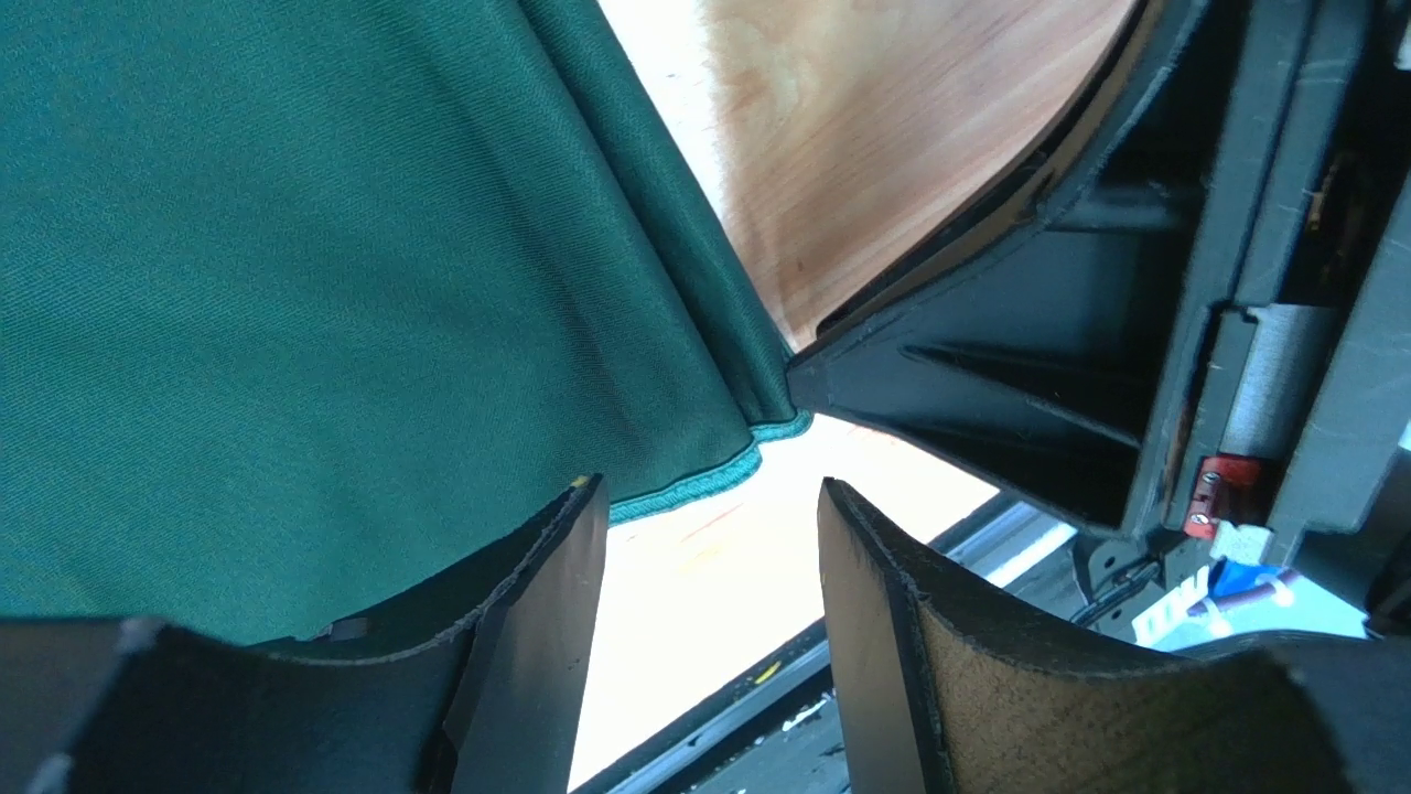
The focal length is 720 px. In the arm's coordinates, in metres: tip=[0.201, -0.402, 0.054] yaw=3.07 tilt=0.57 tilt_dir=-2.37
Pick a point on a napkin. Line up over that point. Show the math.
Napkin: at (299, 298)
Going straight down, the gripper lands at: (658, 423)
Error right in the image ≈ -0.073 m
Error up in the image ≈ 0.038 m
Image right, in the arm's axes = (cos(yaw), sin(yaw)) = (cos(3.07), sin(3.07)) = (-0.997, 0.072)
Image up, in the arm's axes = (-sin(yaw), cos(yaw)) = (-0.072, -0.997)
Move = error right · image right + error up · image up = -0.073 · (-0.997, 0.072) + 0.038 · (-0.072, -0.997) = (0.070, -0.043) m
New position = tip + move = (0.201, -0.402) + (0.070, -0.043) = (0.271, -0.445) m
Length of the move = √(0.070² + (-0.043)²) = 0.082 m
Lined up to begin with (within 0.02 m)? 0.082 ≥ 0.02, so no
